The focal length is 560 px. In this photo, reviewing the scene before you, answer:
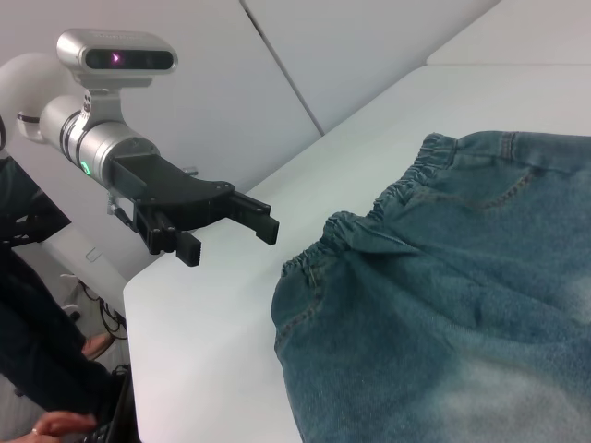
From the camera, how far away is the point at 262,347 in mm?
510

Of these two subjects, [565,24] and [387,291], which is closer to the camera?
[387,291]

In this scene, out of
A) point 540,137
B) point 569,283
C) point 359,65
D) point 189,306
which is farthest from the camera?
point 359,65

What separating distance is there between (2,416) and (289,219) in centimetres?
211.0

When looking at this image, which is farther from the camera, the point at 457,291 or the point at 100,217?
the point at 100,217

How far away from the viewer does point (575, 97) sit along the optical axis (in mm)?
557

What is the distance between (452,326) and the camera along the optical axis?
0.40 meters

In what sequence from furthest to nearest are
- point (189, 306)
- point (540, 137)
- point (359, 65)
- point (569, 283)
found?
point (359, 65) → point (189, 306) → point (540, 137) → point (569, 283)

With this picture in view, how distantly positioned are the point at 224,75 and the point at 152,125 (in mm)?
125

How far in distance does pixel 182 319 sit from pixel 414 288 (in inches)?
12.03

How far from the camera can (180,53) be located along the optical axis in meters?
0.77

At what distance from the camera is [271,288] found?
1.937 feet

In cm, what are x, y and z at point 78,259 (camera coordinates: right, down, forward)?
(-61.1, 10.2, 154.6)

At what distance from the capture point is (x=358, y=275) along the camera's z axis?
1.676 ft

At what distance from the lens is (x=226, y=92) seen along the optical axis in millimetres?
816

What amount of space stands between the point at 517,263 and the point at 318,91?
0.53m

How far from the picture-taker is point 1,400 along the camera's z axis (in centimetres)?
240.0

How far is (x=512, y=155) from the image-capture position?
0.52 m

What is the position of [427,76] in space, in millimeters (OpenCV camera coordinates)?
(190, -223, 852)

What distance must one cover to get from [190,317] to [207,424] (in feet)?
0.62

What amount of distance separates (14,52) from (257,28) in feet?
1.04

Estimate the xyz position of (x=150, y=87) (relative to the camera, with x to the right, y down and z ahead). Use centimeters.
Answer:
(-20.8, -18.6, 77.0)
